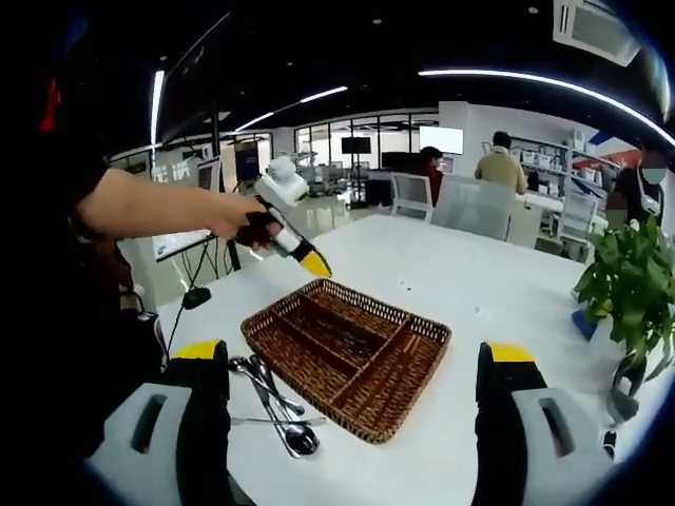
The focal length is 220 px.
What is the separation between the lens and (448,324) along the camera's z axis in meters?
0.440

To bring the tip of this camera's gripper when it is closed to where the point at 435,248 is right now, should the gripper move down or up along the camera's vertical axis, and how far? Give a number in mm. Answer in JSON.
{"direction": "up", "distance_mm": 50}

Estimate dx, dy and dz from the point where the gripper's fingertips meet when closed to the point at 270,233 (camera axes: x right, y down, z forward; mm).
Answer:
(-130, -76, 194)

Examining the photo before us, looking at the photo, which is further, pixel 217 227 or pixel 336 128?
pixel 336 128

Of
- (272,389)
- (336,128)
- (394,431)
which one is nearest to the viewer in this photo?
(394,431)

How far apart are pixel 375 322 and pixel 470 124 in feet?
15.604

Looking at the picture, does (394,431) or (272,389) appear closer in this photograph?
(394,431)

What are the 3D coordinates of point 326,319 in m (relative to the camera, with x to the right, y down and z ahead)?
(-0.048, 0.154, 0.451)

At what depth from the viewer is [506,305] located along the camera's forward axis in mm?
471

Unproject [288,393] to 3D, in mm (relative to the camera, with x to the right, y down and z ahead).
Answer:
(-100, 242, 298)

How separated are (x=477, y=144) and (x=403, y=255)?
13.882 ft

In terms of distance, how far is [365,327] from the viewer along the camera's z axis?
1.305 ft

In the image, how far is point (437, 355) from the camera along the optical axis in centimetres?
33.7

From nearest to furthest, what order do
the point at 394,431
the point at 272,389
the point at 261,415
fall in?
the point at 394,431 < the point at 261,415 < the point at 272,389

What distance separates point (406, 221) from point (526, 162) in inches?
146.21

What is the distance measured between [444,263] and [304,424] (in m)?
0.650

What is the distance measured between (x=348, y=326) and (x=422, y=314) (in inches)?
7.26

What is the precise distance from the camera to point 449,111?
3.756m

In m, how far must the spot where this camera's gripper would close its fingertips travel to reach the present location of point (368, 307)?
0.355

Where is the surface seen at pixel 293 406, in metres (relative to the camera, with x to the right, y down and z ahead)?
(-0.087, 0.250, 0.275)

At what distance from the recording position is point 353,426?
0.223 metres

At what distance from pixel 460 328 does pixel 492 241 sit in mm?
672

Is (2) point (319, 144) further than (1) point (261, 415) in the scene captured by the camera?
Yes

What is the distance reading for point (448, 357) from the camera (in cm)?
35.3

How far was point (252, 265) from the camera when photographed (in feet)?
2.410

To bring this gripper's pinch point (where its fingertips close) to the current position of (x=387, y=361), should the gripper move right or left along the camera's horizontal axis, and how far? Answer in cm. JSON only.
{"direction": "right", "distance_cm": 5.7}

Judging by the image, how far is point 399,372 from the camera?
32.7 centimetres
